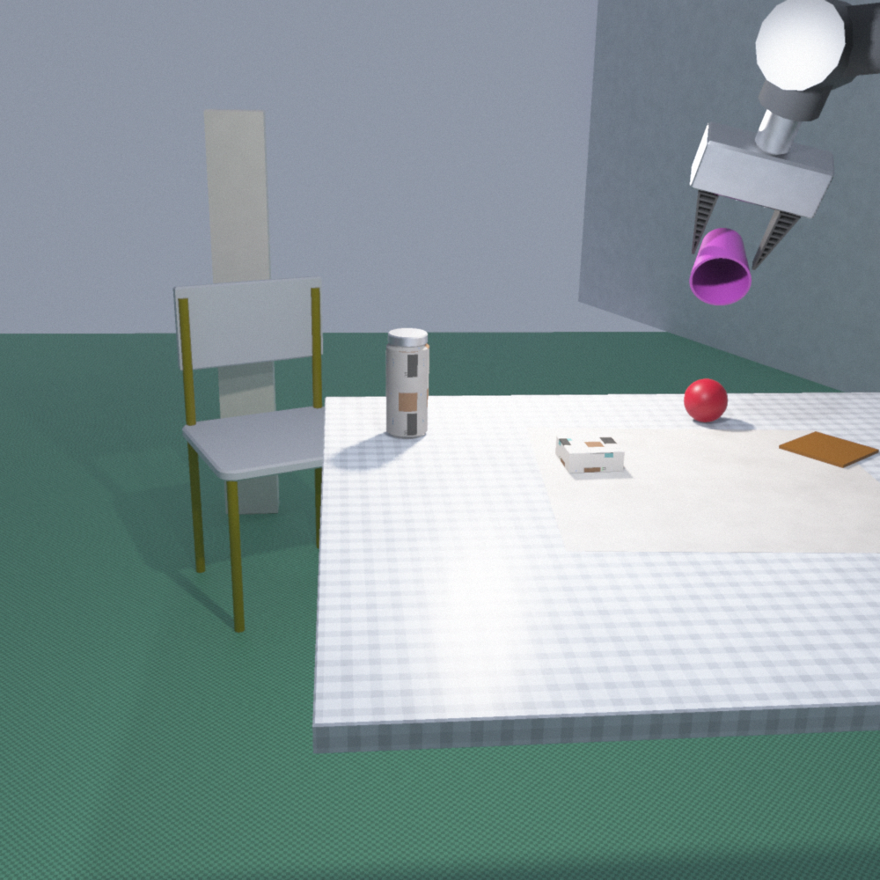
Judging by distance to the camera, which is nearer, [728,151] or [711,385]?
[728,151]

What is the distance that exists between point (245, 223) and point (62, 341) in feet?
9.200

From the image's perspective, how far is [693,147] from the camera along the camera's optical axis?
5.607m

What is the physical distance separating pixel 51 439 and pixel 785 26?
11.815 ft

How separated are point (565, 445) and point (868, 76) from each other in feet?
12.990

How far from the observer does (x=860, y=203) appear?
4695 millimetres

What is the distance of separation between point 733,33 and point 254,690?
4.302 metres

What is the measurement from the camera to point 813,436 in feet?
4.997

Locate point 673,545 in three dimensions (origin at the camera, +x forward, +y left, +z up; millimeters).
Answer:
(1172, -266, -120)

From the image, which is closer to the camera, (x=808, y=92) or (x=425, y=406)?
(x=808, y=92)

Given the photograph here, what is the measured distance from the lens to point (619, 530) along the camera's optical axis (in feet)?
3.961

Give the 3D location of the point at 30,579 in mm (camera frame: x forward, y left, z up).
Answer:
(2980, 1187, -404)

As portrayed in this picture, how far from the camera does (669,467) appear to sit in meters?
1.403

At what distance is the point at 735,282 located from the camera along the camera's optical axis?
1307 mm

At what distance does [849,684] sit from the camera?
910 millimetres

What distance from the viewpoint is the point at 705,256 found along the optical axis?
1.266m

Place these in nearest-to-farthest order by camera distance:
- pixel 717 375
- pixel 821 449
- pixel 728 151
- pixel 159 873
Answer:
pixel 728 151, pixel 821 449, pixel 159 873, pixel 717 375
